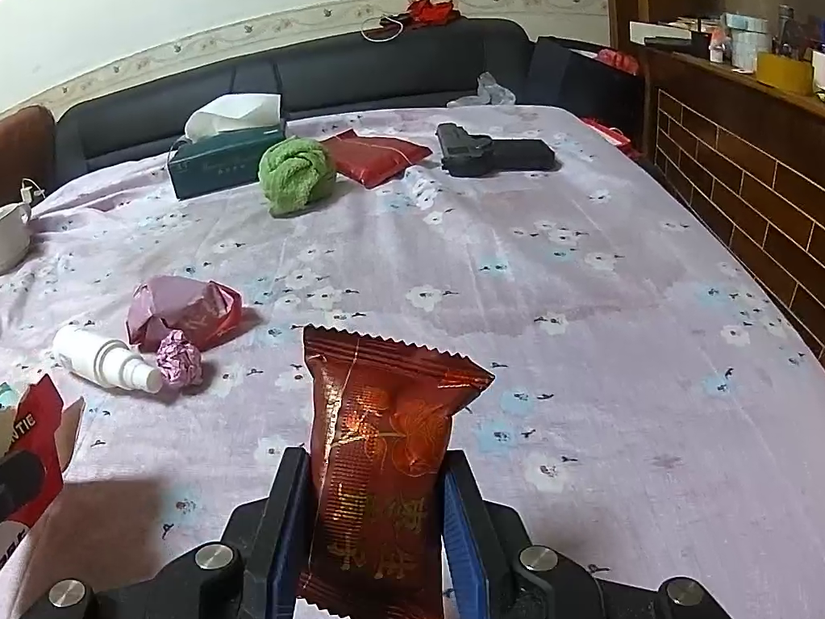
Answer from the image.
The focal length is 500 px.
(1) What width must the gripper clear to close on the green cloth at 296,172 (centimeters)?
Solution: Approximately 6.9 cm.
